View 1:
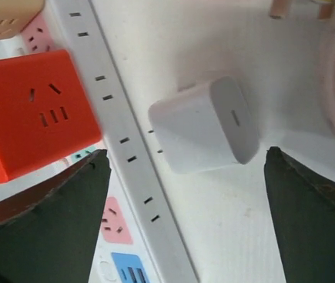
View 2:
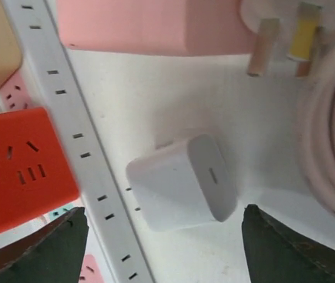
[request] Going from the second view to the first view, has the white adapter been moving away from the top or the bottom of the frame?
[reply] the bottom
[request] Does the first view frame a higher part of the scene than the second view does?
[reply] no
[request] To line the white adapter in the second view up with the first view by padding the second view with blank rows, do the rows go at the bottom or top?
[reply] bottom
